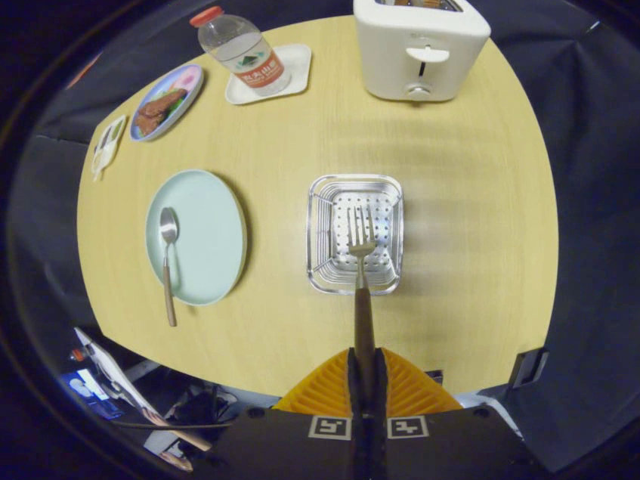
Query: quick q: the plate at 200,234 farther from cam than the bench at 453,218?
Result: yes
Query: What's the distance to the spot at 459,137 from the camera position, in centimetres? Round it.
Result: 24 cm
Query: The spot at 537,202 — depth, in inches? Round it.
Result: 9 in
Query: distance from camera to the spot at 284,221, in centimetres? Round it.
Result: 30 cm
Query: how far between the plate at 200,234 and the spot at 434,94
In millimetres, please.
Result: 369 mm
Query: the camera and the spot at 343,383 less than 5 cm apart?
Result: no
